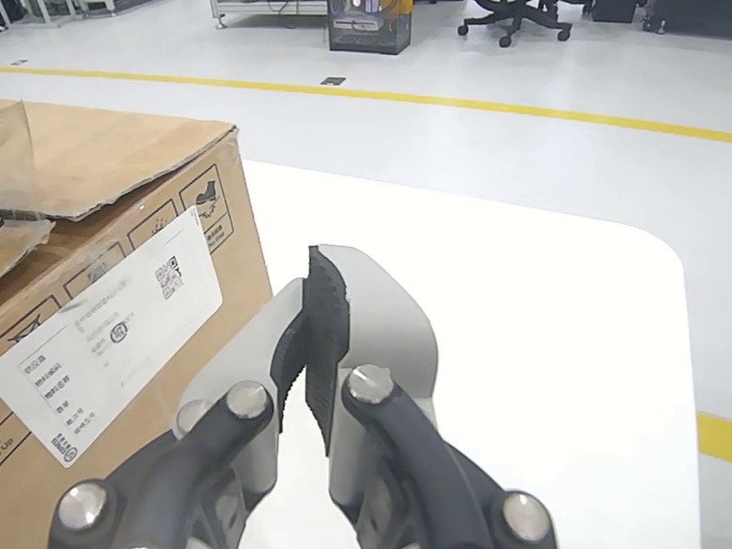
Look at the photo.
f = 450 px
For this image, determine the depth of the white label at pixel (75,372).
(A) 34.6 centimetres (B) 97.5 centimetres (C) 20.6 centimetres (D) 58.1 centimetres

C

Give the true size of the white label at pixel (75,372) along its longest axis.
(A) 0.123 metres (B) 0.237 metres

A

